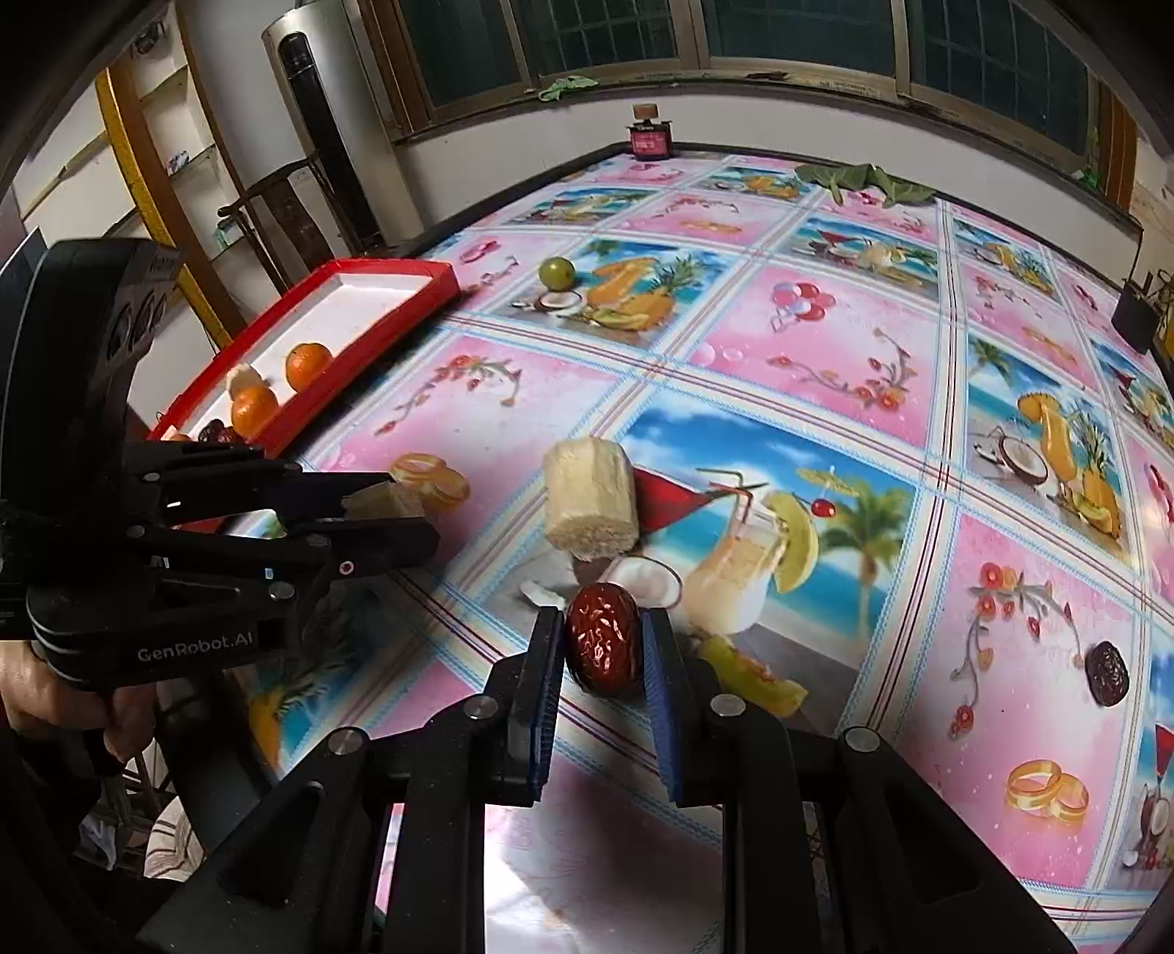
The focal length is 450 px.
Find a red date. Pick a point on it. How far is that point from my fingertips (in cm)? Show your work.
Where the fingertips would meet: at (602, 629), depth ≈ 12.9 cm
Red date: at (604, 637), depth ≈ 11.6 cm
Forward = object depth - fingertip depth = 11.6 - 12.9 = -1.3 cm
Right of the fingertips ≈ 0.0 cm
Down from the fingertips ≈ -0.2 cm
Distance = √(forward² + right² + down²) = √((-1.3)² + 0.0² + (-0.2)²) = 1.3 cm
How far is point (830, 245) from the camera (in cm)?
28.1
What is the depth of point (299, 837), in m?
0.04
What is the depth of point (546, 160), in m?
1.30
